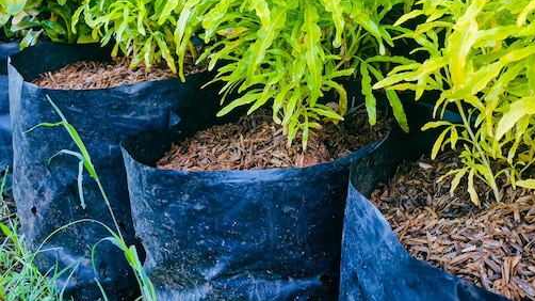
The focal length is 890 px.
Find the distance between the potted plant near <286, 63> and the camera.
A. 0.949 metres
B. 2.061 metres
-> A.
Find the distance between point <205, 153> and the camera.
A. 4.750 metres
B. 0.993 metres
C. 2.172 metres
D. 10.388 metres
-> B.
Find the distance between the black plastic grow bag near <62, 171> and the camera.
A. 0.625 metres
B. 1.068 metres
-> B.
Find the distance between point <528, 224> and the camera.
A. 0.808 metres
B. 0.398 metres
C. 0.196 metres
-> A.
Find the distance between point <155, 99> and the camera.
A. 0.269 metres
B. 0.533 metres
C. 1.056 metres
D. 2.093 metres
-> C.
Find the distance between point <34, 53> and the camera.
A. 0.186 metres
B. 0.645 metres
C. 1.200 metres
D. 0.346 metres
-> C.
